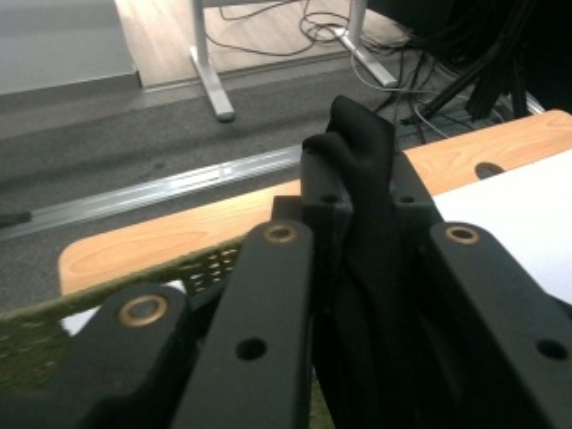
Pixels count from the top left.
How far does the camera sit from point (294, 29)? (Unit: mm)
2034
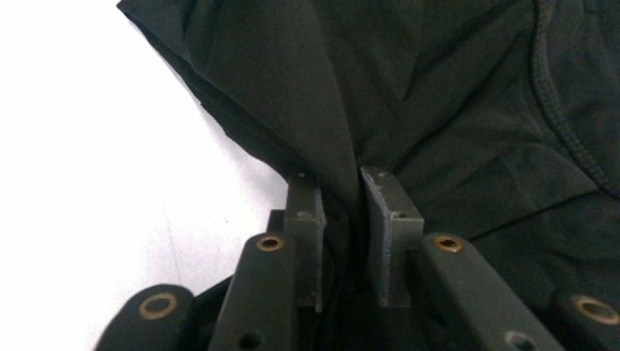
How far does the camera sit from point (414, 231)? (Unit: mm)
74
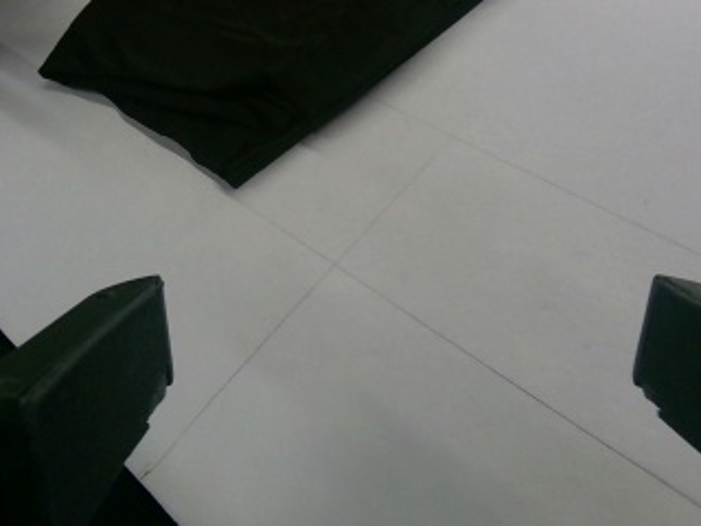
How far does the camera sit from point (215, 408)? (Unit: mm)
178
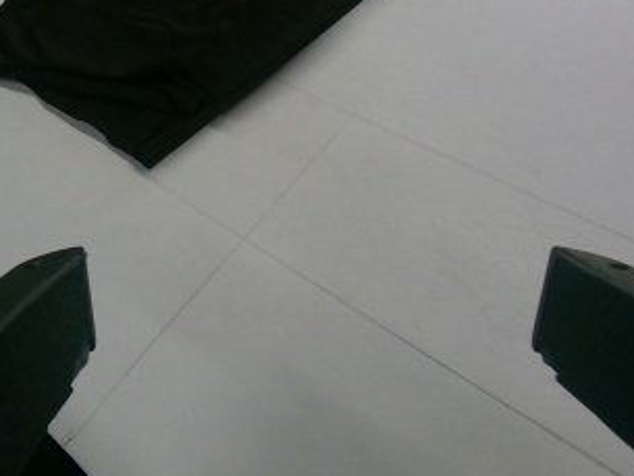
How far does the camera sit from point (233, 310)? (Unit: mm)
188
